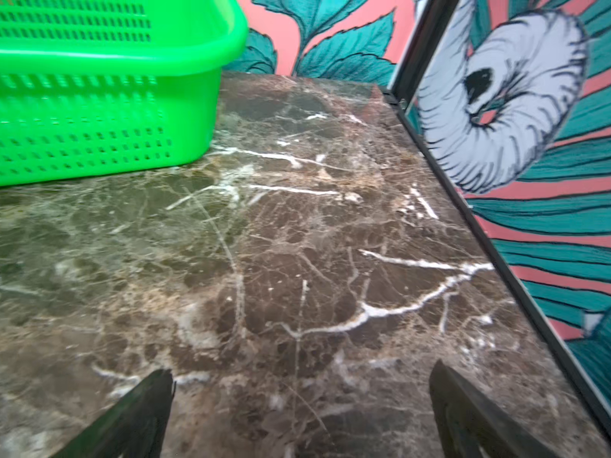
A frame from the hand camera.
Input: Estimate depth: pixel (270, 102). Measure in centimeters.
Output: 31.0
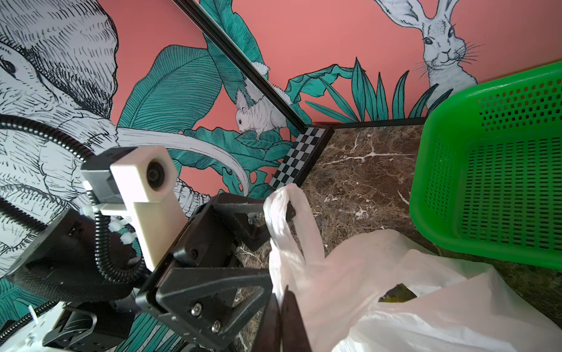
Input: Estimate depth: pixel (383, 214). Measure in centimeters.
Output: 46.0
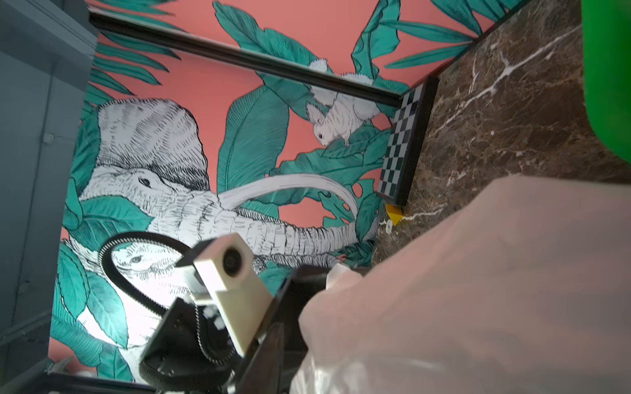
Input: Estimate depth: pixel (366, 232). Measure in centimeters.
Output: 73.2
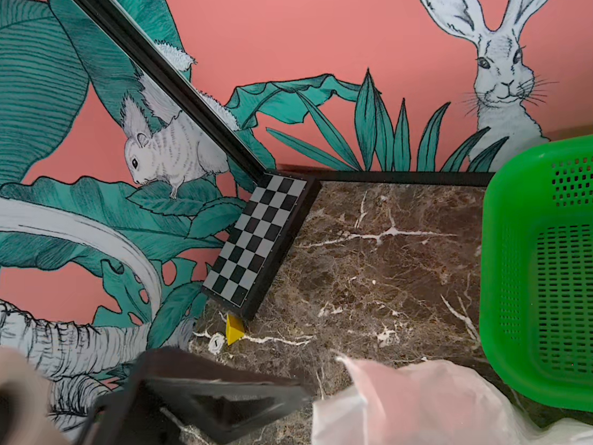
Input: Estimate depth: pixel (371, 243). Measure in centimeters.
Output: 59.0
